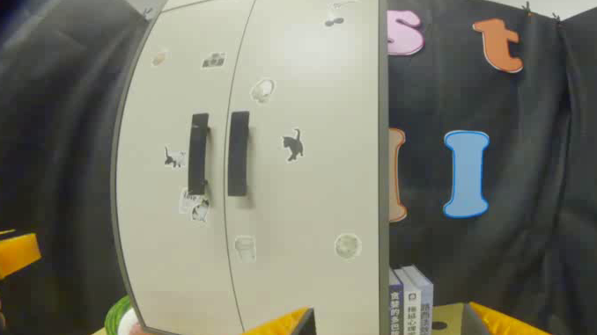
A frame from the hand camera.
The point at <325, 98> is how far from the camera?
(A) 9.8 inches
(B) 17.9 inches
(B)
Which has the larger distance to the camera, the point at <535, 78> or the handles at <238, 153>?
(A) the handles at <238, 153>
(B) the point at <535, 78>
(B)
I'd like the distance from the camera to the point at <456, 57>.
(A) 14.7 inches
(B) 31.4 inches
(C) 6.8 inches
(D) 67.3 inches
(B)
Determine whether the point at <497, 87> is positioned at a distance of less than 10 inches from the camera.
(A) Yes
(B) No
(B)
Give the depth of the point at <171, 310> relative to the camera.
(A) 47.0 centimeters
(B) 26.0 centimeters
(A)
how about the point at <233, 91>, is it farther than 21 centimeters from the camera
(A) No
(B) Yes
(B)
